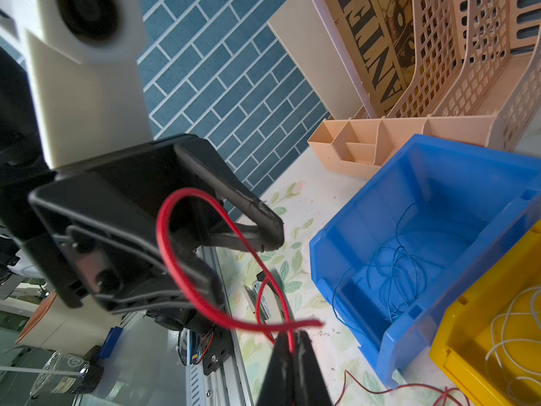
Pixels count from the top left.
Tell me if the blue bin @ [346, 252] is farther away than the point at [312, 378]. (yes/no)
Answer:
yes
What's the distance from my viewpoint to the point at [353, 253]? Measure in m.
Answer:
0.335 meters
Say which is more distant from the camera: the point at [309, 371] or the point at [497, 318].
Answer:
the point at [497, 318]
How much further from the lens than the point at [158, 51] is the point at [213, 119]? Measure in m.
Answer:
0.093 meters
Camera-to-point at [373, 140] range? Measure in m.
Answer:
0.445 meters
